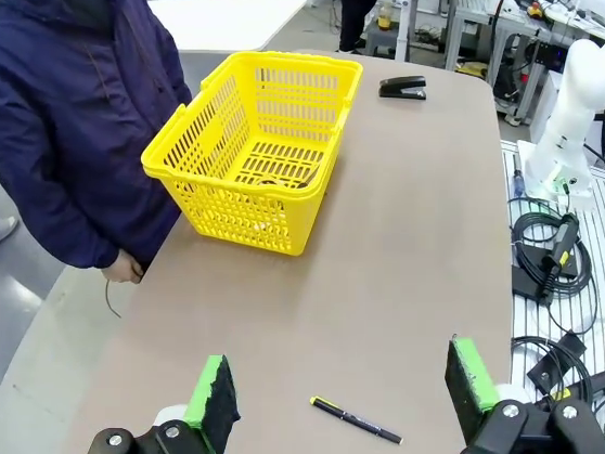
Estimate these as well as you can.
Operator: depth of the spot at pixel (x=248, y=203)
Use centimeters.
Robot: 52 cm.
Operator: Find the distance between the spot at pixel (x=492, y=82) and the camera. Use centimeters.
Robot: Around 210 cm.
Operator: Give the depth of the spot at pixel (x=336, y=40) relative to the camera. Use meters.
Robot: Estimated at 3.21 m.
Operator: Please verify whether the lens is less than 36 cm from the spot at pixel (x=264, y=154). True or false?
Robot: False.
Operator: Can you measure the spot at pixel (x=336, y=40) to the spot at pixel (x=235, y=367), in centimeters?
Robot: approx 329 cm
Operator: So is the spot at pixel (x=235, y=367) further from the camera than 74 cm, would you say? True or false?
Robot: False.
